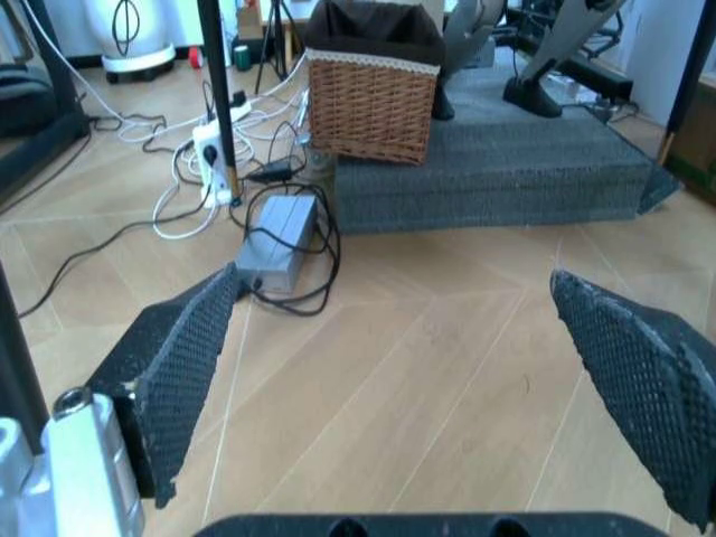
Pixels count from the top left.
| the point at column 365, row 300 distance to camera (millimetres) | 768 |
| straight-line distance the point at column 308, row 232 to the point at column 365, row 300 (millimetres) | 220 |
| farther from lens, the point at column 308, row 232 or the point at column 461, row 115 | point at column 461, row 115 |
| estimated 3D distance, the point at column 154, row 219 to the point at column 461, row 115 (millimetres) | 941 |
| real distance the point at column 521, row 489 to the point at column 405, row 35 (millimetres) | 991 |
| depth to the point at column 347, row 82 (millimetres) | 820 |
